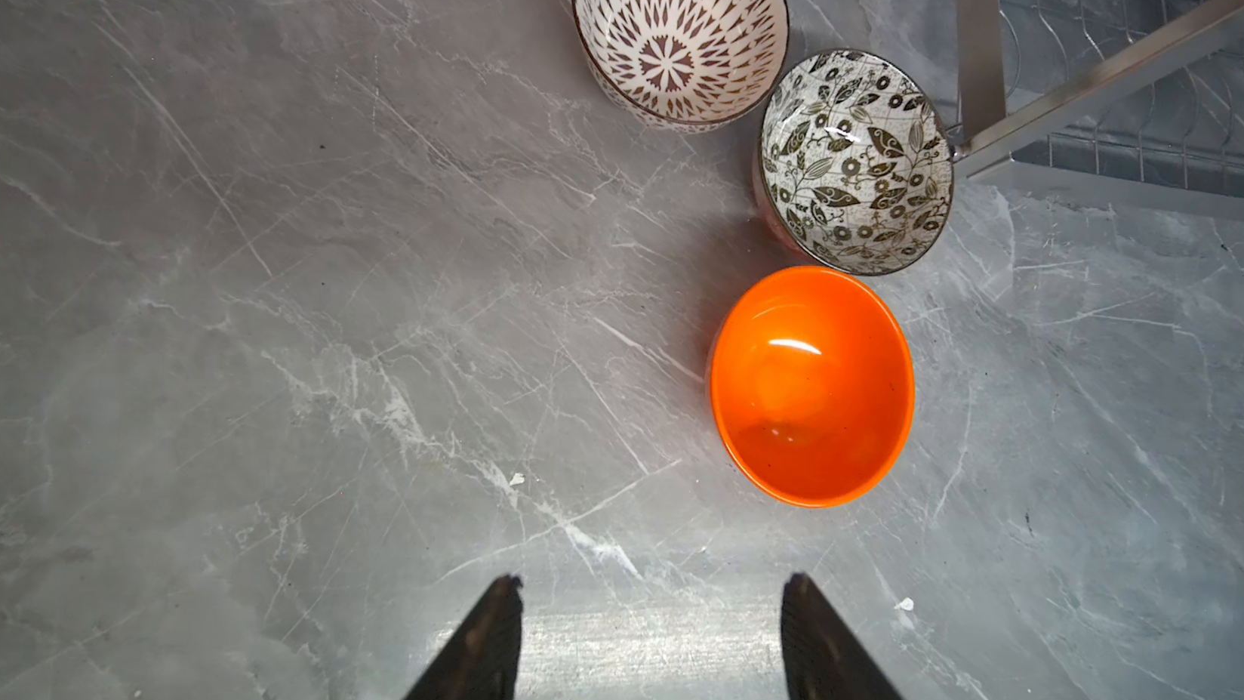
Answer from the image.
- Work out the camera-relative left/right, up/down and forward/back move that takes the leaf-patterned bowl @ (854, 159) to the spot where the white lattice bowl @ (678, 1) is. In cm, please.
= left by 11.1 / up by 8.0 / back by 2.1
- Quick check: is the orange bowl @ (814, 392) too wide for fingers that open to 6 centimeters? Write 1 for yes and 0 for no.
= 1
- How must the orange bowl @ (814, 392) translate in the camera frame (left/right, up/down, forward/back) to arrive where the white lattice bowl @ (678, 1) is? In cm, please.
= left by 7.7 / up by 21.3 / forward by 0.7
